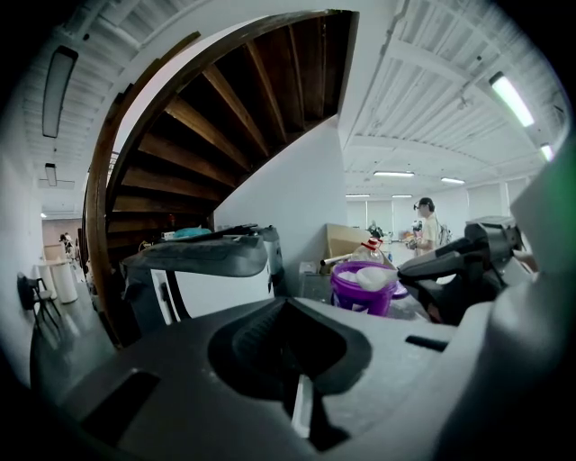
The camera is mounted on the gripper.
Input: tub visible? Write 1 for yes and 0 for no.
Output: 1
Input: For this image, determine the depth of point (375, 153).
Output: About 2.37m.
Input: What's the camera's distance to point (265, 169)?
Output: 1.54m from the camera.
